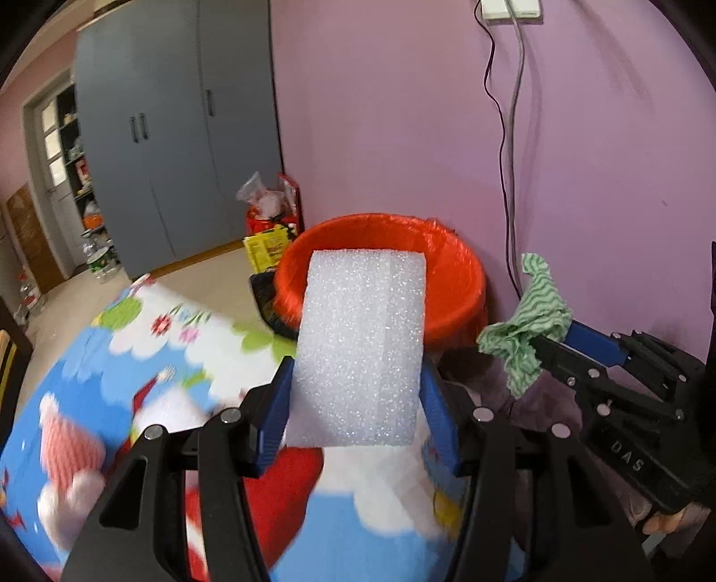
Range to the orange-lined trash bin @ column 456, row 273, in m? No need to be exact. 0.37 m
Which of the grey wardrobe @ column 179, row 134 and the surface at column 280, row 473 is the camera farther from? the grey wardrobe @ column 179, row 134
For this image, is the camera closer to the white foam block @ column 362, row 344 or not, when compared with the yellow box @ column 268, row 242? yes
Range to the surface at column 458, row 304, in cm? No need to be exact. 35 cm
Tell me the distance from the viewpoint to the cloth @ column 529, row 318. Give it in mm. 141 mm
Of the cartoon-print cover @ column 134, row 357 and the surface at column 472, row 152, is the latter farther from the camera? yes
